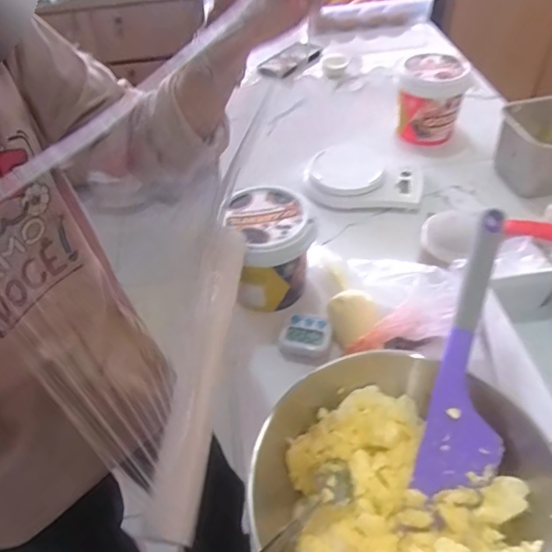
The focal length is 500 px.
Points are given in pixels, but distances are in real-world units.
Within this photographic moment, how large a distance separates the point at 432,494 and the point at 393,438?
59 mm

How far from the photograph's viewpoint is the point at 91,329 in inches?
22.24

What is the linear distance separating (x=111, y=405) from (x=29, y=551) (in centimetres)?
24.3

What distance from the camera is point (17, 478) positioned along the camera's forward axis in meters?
0.59

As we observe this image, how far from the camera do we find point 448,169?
0.88m

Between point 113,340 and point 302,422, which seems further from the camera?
point 113,340

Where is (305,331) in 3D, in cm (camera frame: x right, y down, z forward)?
(3.8, 6.9, 63.7)

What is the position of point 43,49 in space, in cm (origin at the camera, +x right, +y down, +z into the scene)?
(-20.4, -20.0, 42.8)

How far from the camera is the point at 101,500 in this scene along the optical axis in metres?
0.71

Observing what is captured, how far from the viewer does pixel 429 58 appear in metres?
0.87

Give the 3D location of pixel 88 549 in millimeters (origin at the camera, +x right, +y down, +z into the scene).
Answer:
(-283, 410, 776)

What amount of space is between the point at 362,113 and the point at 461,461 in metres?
0.80

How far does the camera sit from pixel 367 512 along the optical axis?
473 mm

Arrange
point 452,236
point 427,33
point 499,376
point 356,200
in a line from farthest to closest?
point 427,33 → point 356,200 → point 452,236 → point 499,376

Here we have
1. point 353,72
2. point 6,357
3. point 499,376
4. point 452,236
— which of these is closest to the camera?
point 6,357

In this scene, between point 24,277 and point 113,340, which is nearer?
point 24,277

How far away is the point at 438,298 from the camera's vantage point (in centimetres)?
58.8

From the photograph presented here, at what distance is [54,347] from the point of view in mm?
534

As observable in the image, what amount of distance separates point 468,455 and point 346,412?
0.392 ft

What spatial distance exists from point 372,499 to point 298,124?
73.9 cm

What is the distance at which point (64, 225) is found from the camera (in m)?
0.51

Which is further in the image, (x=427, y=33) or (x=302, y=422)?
(x=427, y=33)

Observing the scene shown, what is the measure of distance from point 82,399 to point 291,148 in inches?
24.87
